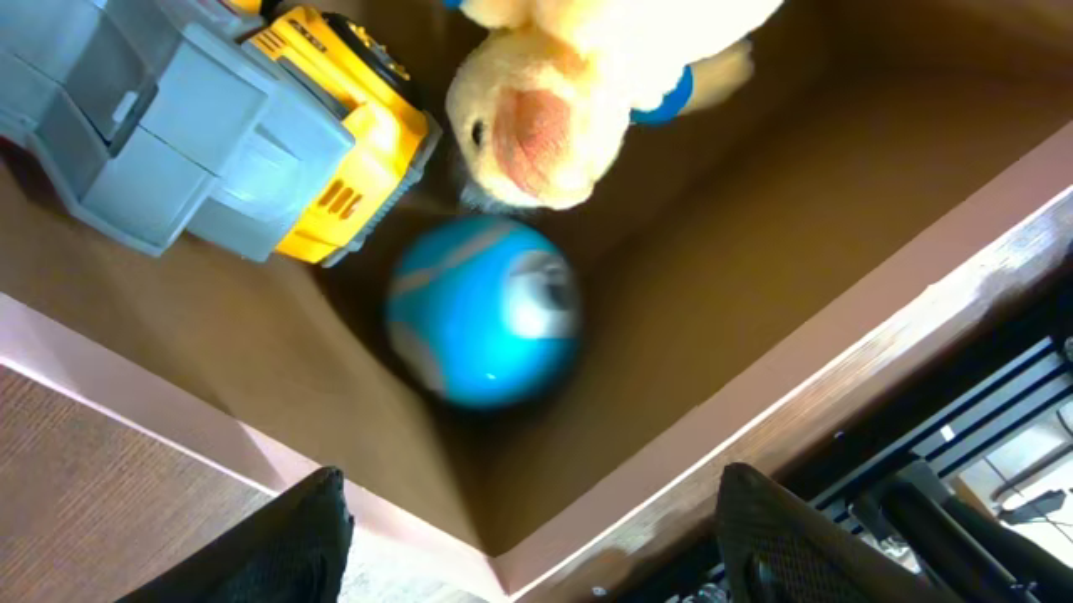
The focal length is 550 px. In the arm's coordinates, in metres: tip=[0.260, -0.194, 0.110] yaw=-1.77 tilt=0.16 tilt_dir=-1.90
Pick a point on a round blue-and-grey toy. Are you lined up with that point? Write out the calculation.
Round blue-and-grey toy: at (482, 302)
Going straight down, the gripper lands at: (495, 309)
Gap right in the picture ≈ -0.004 m
Gap up in the picture ≈ 0.001 m
Picture right, in the arm's axes = (cos(yaw), sin(yaw)) = (cos(-1.77), sin(-1.77)) = (-0.198, -0.980)
Picture up, in the arm's axes = (-sin(yaw), cos(yaw)) = (0.980, -0.198)
Move = gap right · picture right + gap up · picture up = -0.004 · (-0.198, -0.980) + 0.001 · (0.980, -0.198) = (0.002, 0.004) m
Target = tip + move = (0.260, -0.194) + (0.002, 0.004) = (0.262, -0.190) m
Distance to move = √(0.002² + 0.004²) = 0.004 m
Lined up (within 0.02 m)? 0.004 < 0.02, so yes
